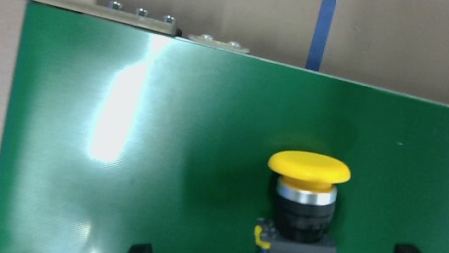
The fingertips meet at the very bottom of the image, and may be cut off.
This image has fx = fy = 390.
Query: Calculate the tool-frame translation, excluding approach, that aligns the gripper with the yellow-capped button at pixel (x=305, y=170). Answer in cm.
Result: right by 1.7 cm; up by 2.4 cm
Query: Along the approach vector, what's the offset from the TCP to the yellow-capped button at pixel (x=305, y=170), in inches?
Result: 1.5 in
